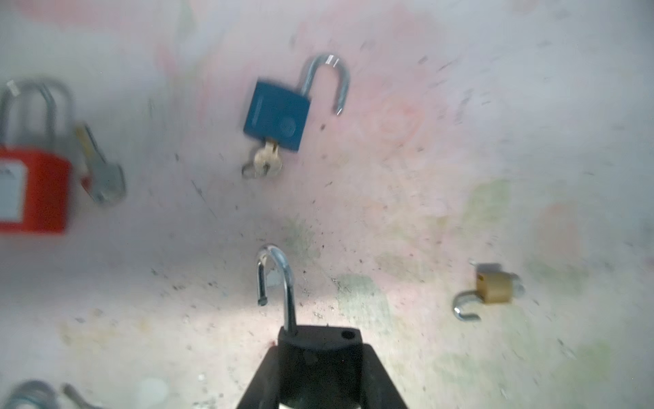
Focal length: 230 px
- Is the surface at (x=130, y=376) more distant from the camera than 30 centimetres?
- no
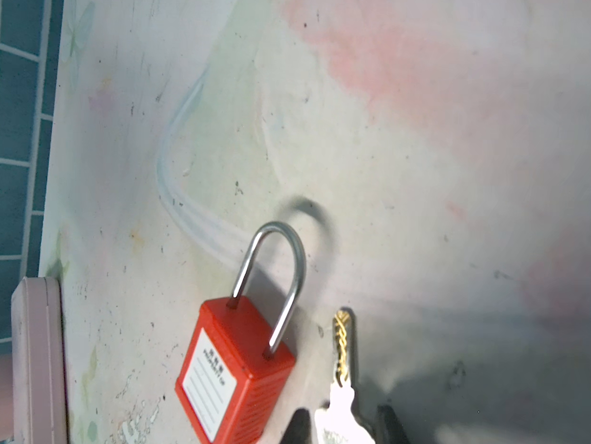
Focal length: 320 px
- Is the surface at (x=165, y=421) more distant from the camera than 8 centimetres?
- yes
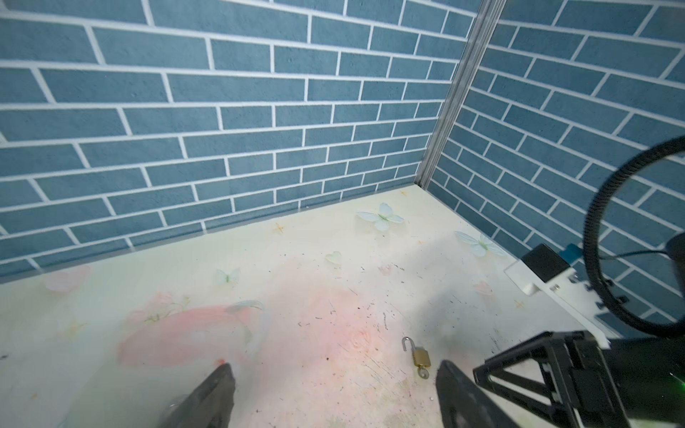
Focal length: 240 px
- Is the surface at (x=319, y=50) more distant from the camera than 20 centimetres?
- yes
